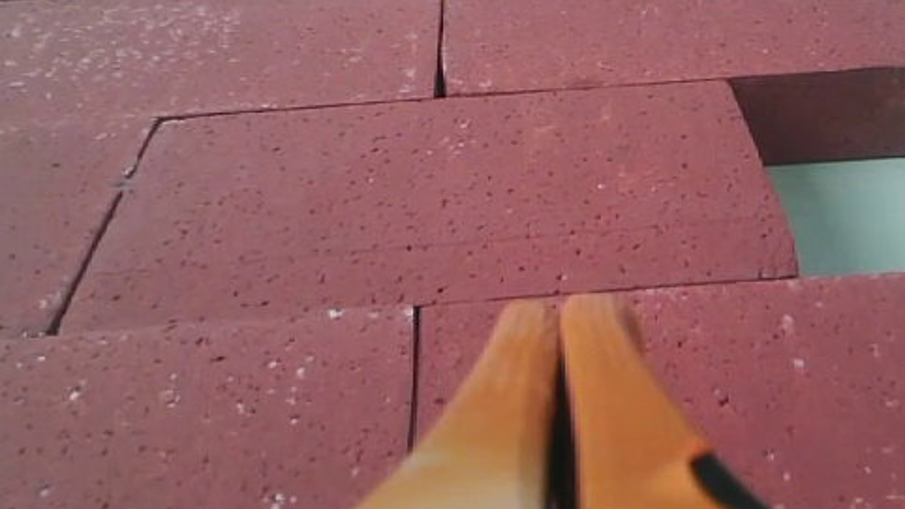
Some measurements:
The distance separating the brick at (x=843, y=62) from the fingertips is 12in.
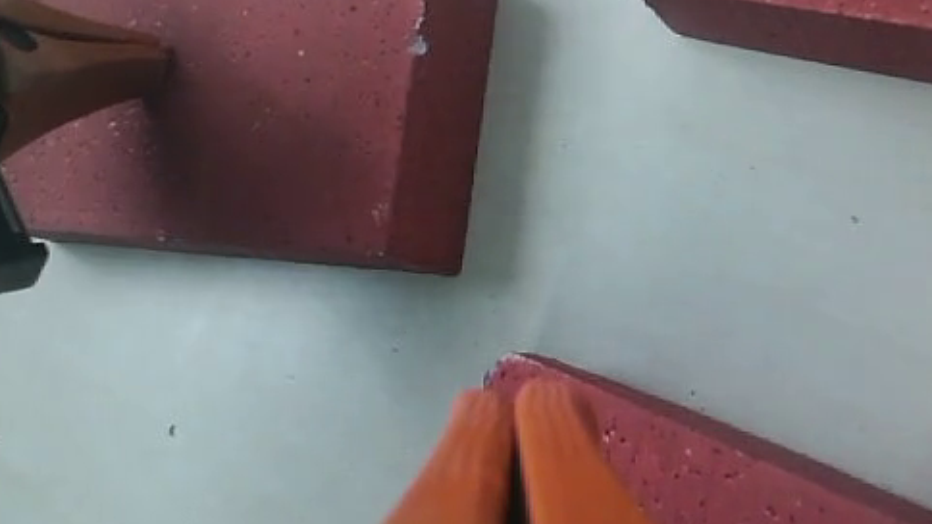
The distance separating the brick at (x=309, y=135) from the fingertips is 9in.
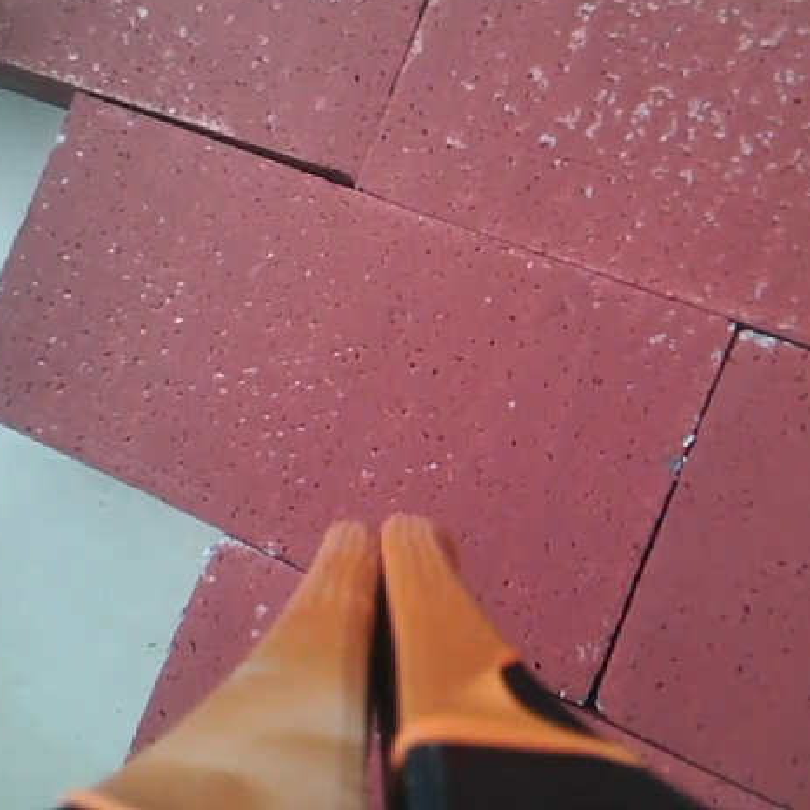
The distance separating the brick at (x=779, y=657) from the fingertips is 7in.
